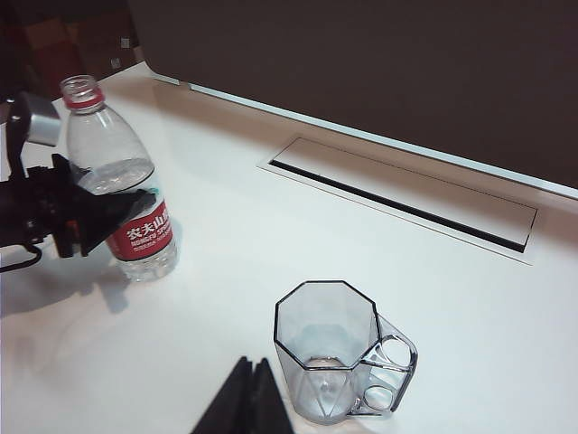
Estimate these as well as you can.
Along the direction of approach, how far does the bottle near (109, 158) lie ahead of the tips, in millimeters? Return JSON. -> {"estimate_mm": 273}
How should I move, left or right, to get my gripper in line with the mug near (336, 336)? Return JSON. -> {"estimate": "right"}
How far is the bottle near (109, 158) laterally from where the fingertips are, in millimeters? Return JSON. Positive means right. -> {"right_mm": -161}
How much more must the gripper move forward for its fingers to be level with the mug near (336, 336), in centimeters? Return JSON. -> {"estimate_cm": 19.0}
